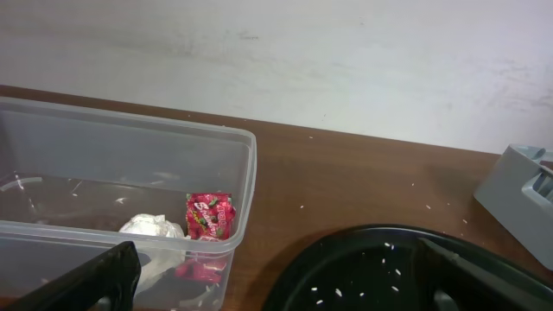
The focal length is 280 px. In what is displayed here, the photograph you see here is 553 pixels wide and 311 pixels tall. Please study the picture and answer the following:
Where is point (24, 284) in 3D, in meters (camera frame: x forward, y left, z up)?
(0.211, 0.191, -0.097)

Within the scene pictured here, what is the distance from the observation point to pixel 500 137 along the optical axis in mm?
653

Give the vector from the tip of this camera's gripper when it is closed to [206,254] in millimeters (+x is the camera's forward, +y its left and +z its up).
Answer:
(89, 45, -31)

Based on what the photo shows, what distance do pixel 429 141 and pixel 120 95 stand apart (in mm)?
703

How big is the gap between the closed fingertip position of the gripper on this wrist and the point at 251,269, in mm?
215

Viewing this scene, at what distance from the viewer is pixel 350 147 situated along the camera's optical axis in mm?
580

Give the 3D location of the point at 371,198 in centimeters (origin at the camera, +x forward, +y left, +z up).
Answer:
(43.4, -14.6, -6.6)

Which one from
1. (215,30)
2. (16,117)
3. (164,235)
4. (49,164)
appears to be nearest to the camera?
(164,235)

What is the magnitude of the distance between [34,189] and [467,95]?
77.7cm

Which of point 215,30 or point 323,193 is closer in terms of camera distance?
point 323,193

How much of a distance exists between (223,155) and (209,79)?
0.964 ft

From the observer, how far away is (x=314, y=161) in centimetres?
50.7

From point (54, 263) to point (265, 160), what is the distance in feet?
1.082

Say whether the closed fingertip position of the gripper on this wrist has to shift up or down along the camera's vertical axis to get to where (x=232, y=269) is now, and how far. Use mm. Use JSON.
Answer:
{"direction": "down", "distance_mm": 83}

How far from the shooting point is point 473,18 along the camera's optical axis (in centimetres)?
53.0

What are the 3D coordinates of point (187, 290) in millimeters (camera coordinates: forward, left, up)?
(216, 70, -104)

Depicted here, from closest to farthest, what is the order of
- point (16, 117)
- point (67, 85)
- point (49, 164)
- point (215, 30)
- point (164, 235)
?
1. point (164, 235)
2. point (16, 117)
3. point (49, 164)
4. point (215, 30)
5. point (67, 85)

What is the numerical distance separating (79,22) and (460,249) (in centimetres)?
73.0

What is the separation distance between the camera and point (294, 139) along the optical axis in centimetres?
57.2

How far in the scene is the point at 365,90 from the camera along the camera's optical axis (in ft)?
1.959

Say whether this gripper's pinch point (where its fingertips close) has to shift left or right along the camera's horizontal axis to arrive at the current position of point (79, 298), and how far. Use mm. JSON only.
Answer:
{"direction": "left", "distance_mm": 47}

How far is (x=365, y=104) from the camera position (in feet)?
2.009

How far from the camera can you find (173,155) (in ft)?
1.149

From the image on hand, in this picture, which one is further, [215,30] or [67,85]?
[67,85]

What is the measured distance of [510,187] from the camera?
422 mm

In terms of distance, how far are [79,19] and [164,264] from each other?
1.834 ft

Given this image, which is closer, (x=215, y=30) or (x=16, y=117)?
(x=16, y=117)
